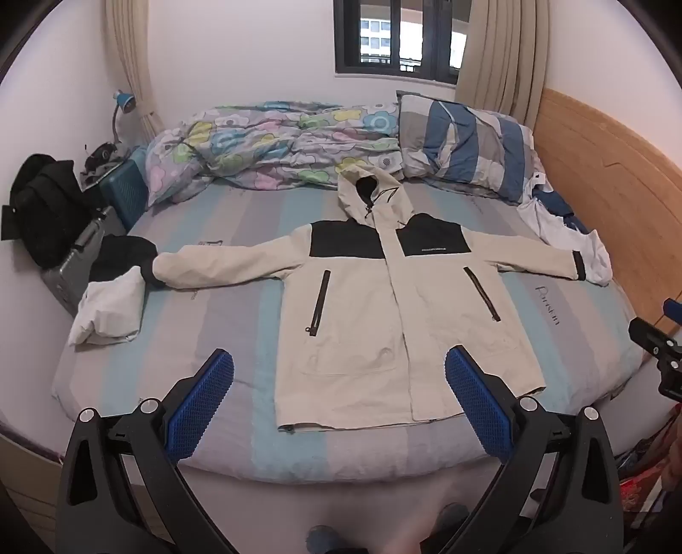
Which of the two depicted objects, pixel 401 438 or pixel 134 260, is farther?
pixel 134 260

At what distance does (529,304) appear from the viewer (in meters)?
0.576

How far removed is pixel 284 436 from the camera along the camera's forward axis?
0.407m

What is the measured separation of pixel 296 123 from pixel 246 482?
1220 millimetres

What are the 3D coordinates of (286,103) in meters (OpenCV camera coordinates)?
(-0.236, -0.812, 0.985)

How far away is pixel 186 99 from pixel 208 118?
1.054 feet

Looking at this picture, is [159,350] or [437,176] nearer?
[159,350]

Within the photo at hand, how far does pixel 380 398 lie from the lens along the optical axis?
45.2 cm

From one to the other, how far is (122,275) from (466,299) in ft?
3.078

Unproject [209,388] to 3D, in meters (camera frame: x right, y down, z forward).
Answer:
(-0.049, 0.041, 0.086)

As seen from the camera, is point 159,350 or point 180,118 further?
point 180,118

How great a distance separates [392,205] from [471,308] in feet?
1.549

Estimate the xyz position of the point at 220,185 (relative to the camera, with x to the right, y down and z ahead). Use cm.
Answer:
(-54.9, -44.8, 108.2)

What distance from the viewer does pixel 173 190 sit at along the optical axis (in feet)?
3.023

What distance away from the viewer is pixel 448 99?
1.014 metres

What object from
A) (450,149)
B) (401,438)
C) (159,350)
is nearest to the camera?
(401,438)

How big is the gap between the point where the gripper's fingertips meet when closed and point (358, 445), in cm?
37.1

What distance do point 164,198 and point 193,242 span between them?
0.354 metres

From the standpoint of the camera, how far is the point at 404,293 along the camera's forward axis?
618 millimetres

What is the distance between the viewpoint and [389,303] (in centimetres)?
60.2

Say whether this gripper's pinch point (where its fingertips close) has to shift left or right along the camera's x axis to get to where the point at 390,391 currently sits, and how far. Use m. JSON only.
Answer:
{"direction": "right", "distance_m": 0.100}

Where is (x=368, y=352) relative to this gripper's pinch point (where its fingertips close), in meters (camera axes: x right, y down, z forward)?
(0.060, 0.107, 0.380)

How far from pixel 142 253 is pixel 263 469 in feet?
2.223

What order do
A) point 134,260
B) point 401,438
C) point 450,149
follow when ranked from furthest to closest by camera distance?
point 450,149, point 134,260, point 401,438

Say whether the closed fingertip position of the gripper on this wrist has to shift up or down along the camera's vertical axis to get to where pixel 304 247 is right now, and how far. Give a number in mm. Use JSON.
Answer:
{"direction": "up", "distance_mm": 129}

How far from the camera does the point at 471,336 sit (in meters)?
0.524

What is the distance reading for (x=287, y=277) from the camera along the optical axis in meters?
0.658
